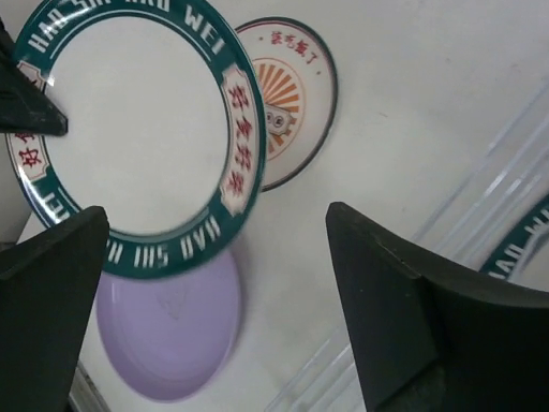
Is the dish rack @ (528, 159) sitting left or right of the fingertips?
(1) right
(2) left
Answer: (1) right
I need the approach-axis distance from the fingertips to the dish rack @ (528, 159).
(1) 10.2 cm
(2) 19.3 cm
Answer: (1) 10.2 cm
